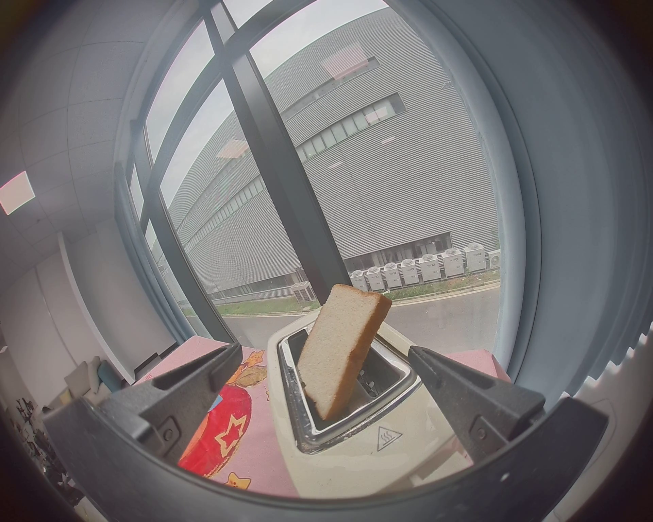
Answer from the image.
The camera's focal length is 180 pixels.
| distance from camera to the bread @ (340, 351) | 12 centimeters |
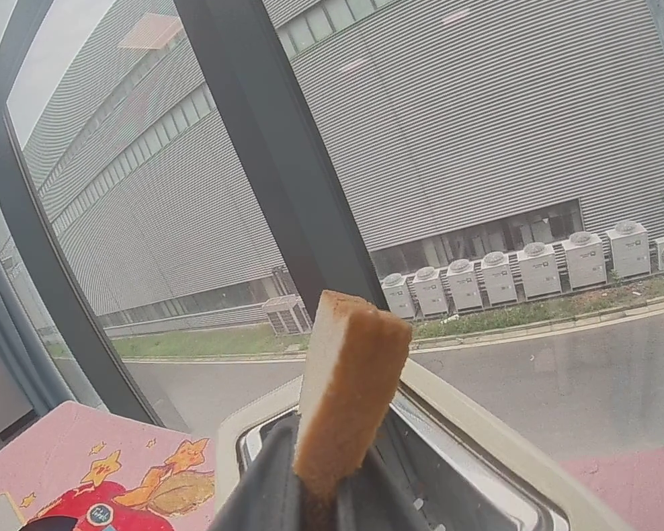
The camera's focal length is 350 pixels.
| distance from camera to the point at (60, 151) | 101 centimeters |
